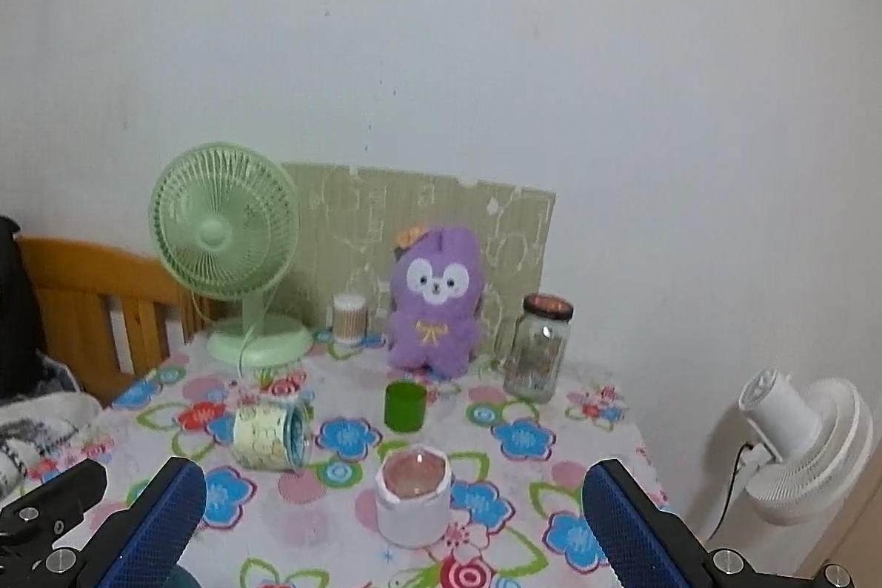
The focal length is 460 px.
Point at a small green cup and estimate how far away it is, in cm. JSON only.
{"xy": [403, 395], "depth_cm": 56.7}
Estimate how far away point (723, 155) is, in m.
0.571
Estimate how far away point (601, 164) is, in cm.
62.4
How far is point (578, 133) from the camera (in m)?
0.613
